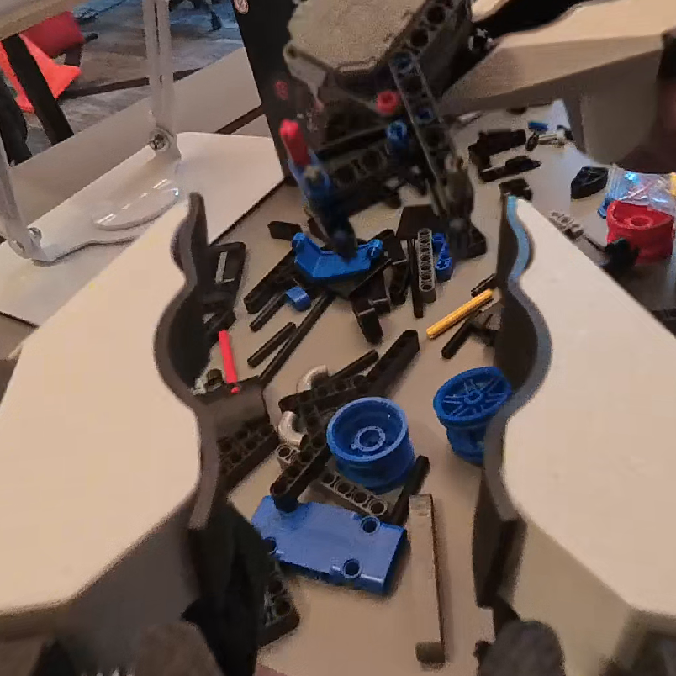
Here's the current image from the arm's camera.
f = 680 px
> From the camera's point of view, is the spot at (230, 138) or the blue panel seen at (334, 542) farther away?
The spot at (230, 138) lies farther out.
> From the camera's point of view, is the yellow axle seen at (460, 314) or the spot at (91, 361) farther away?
The yellow axle seen at (460, 314) lies farther out.
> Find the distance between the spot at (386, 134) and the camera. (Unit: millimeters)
About 173 mm.
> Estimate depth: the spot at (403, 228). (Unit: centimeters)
Somewhere near 38.1 cm.
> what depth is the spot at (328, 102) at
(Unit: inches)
About 7.2 in.
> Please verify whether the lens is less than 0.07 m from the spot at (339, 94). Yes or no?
No
